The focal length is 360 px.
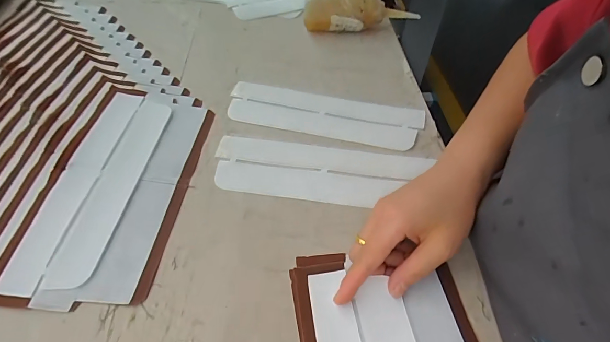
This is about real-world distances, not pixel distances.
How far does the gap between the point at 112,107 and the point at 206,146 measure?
12.0 cm

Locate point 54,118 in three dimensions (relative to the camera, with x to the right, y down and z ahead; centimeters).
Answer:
(-26.6, -5.6, 39.0)

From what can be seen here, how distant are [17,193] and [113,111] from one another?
0.121 metres

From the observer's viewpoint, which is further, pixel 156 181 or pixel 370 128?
pixel 370 128

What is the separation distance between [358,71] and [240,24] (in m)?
0.209

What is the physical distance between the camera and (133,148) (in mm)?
378

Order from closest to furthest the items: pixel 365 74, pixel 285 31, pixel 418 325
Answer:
pixel 418 325, pixel 365 74, pixel 285 31

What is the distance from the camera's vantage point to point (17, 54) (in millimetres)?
462

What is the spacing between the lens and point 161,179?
359 mm

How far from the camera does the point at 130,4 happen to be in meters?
0.569

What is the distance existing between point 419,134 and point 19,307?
388mm

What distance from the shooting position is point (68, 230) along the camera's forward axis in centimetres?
31.7

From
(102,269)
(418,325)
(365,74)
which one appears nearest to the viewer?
(418,325)

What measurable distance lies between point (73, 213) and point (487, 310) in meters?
0.356

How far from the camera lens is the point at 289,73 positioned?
0.475m

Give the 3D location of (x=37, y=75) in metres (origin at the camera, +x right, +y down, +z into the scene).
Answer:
(-0.314, -0.112, 0.433)

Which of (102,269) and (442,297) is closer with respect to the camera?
(442,297)

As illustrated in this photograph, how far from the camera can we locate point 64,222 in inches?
12.65

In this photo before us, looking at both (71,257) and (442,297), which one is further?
(71,257)

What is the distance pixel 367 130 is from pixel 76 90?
13.21 inches

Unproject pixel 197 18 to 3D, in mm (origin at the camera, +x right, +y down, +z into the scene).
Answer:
(-165, -236, 560)

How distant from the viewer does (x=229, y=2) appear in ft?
1.976

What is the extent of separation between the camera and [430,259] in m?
0.259
